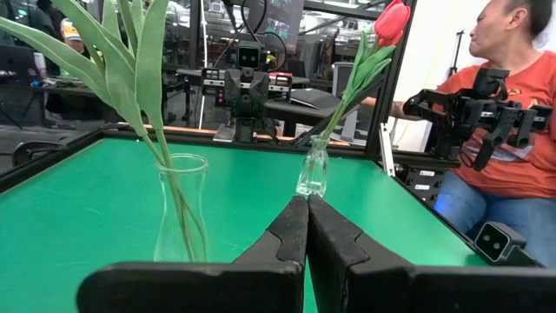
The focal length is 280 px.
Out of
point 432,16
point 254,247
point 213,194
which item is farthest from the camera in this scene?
point 432,16

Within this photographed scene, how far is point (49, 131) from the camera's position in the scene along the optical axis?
3.093 metres

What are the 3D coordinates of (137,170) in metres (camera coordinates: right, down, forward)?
(-0.287, 0.023, 0.562)

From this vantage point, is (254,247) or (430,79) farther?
(430,79)

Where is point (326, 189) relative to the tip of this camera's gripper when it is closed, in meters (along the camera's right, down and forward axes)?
(0.084, 0.043, 0.477)

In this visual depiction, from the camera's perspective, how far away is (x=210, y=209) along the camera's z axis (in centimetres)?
45.6

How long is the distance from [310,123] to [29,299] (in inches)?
37.61

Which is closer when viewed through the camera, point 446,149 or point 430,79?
point 446,149

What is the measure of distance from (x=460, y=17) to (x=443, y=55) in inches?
15.01

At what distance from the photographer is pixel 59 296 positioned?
0.276m

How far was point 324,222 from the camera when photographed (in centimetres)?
8.0

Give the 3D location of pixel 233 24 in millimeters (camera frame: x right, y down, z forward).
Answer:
(-193, -543, 1134)

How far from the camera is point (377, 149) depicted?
78.6 centimetres

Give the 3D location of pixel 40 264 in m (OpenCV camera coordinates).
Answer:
(-0.267, 0.117, 0.309)

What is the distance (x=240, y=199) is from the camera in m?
0.502

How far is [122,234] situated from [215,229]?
12.2cm

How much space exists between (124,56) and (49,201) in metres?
0.378

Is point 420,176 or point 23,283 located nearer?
point 23,283

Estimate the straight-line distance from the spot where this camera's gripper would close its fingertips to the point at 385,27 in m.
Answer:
0.331

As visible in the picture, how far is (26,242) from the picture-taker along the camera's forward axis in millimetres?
340

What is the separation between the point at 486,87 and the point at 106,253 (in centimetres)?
84.4

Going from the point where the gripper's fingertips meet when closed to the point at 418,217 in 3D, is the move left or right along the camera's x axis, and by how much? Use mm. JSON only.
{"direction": "right", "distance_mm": 242}

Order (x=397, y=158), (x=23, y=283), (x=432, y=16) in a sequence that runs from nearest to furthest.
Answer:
(x=23, y=283) < (x=397, y=158) < (x=432, y=16)

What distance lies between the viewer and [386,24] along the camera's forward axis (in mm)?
354

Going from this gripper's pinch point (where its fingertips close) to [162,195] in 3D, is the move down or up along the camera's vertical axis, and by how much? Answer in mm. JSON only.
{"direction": "down", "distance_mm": 43}

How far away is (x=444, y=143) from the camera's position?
827 millimetres

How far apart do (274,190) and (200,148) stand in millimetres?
281
